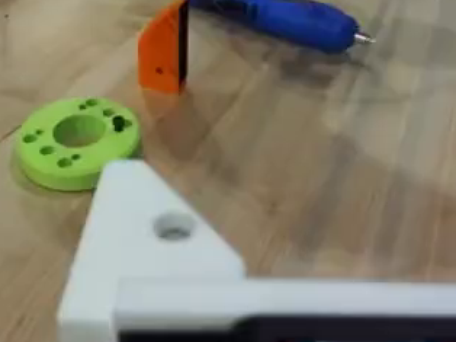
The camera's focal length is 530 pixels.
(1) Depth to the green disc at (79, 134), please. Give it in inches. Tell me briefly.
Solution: The estimated depth of the green disc at (79, 134) from the camera is 16.2 in.
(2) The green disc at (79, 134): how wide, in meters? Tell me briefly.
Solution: The real width of the green disc at (79, 134) is roughly 0.085 m.
